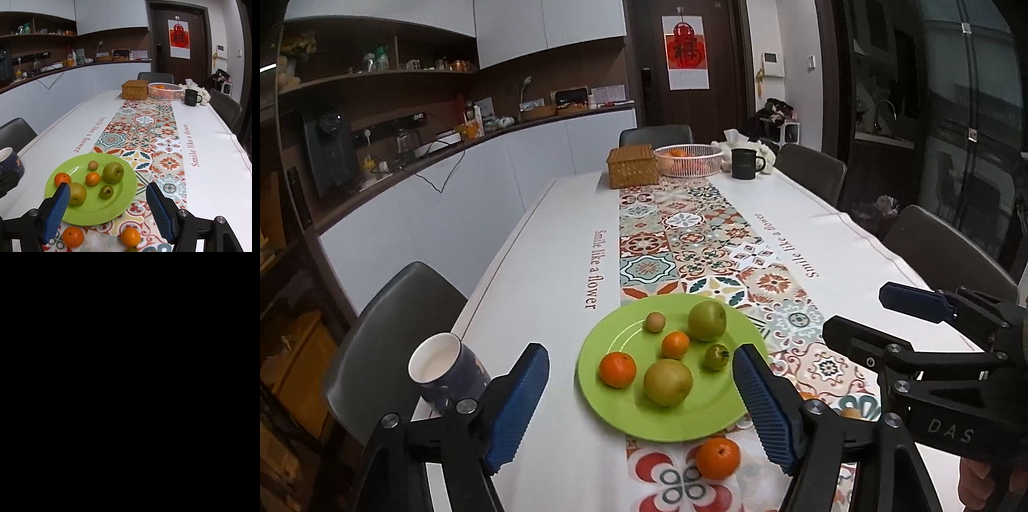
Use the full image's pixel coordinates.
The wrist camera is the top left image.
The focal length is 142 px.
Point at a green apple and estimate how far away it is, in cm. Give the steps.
Position in the image: (113, 172)
Edge pixels: (102, 169), (123, 174)
Size in the image = sqrt((123 - 102)^2 + (174 - 169)^2) = 22 px
Real size ≈ 4.9 cm
Distance = focal length * real size / size in the image = 142 * 4.9 / 22 = 31.6 cm
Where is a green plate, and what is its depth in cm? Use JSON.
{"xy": [117, 208], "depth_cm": 26.3}
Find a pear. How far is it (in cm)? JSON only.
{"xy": [77, 194], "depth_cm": 27.2}
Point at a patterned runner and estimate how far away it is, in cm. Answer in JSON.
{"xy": [142, 134], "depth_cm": 51.8}
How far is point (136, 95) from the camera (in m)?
0.872
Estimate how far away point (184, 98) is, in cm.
83.2
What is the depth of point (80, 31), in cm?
154.3
